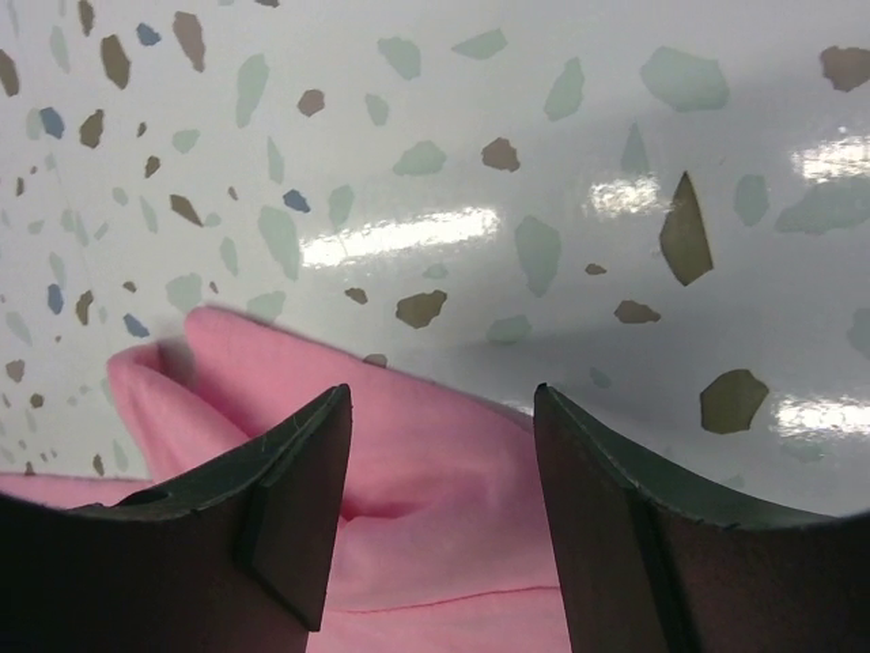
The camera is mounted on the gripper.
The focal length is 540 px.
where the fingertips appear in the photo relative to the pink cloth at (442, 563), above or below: Above.
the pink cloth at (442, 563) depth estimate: 17.4 cm.
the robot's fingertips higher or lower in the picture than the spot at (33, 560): Higher.
